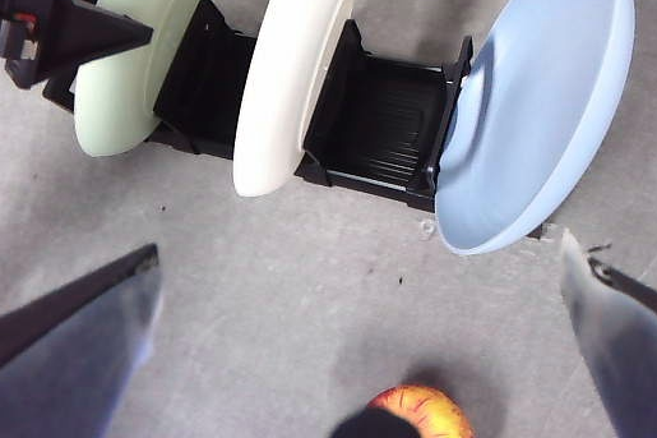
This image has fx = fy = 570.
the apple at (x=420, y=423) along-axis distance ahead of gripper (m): 0.137
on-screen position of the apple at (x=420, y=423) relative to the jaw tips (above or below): below
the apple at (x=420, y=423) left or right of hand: right
